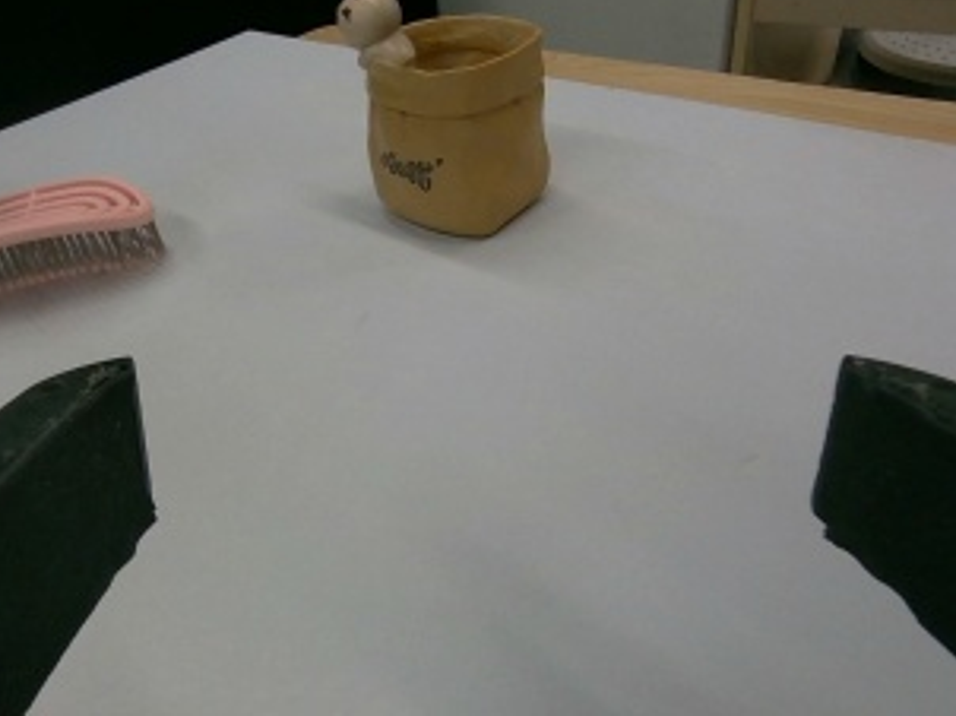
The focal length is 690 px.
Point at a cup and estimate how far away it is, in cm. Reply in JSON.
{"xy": [457, 125], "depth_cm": 27.7}
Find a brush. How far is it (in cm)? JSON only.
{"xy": [33, 232], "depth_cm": 32.2}
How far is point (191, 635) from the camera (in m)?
0.182
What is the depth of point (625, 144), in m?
0.363
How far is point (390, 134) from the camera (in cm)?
29.9
